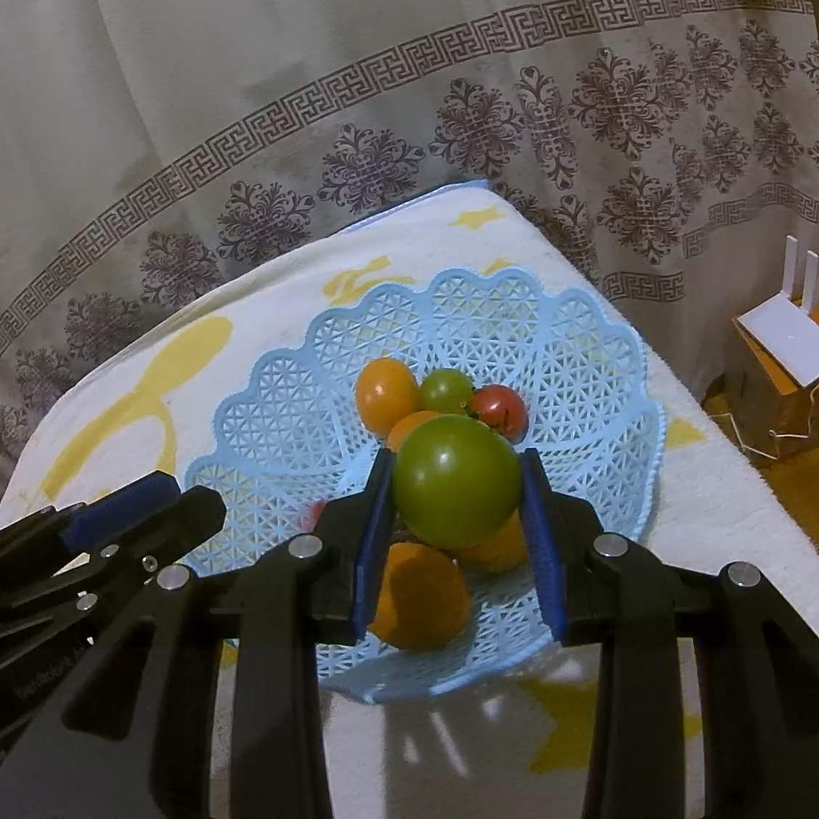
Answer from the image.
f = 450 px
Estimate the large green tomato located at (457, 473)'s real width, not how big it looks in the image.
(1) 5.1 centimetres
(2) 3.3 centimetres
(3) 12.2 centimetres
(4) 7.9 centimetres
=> 2
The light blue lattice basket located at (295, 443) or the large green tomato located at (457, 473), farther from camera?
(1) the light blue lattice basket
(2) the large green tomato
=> 1
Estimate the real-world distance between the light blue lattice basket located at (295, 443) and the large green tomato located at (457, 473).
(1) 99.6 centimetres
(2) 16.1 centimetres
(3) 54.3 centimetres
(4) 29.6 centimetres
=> 2
